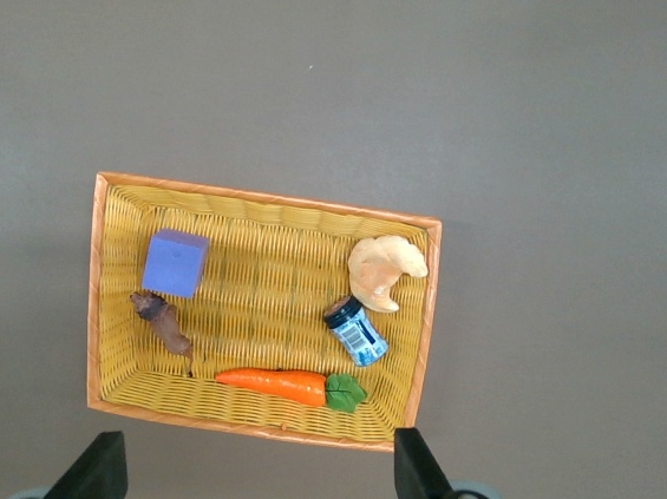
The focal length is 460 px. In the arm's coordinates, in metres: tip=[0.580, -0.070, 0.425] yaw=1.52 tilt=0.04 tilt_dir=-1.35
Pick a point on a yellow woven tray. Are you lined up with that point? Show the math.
Yellow woven tray: at (274, 273)
Where the gripper would land: (293, 274)
Offset right in the image ≈ -0.024 m
Offset up in the image ≈ 0.002 m
Image right, in the arm's axes = (cos(yaw), sin(yaw)) = (cos(1.52), sin(1.52)) = (0.051, 0.999)
Image up, in the arm's axes = (-sin(yaw), cos(yaw)) = (-0.999, 0.051)
Move = offset right × image right + offset up × image up = -0.024 × (0.051, 0.999) + 0.002 × (-0.999, 0.051) = (-0.003, -0.024) m
New position = tip + move = (0.580, -0.070) + (-0.003, -0.024) = (0.577, -0.094) m
Length of the move = √((-0.003)² + (-0.024)²) = 0.024 m
Lined up (within 0.02 m)? 0.024 ≥ 0.02, so no
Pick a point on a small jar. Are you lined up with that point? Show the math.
Small jar: at (345, 317)
Where the gripper would land: (293, 274)
Offset right in the image ≈ 0.063 m
Offset up in the image ≈ -0.049 m
Image right, in the arm's axes = (cos(yaw), sin(yaw)) = (cos(1.52), sin(1.52)) = (0.051, 0.999)
Image up, in the arm's axes = (-sin(yaw), cos(yaw)) = (-0.999, 0.051)
Move = offset right × image right + offset up × image up = 0.063 × (0.051, 0.999) + (-0.049) × (-0.999, 0.051) = (0.052, 0.060) m
New position = tip + move = (0.580, -0.070) + (0.052, 0.060) = (0.632, -0.010) m
Length of the move = √(0.052² + 0.060²) = 0.079 m
Lined up (within 0.02 m)? 0.079 ≥ 0.02, so no
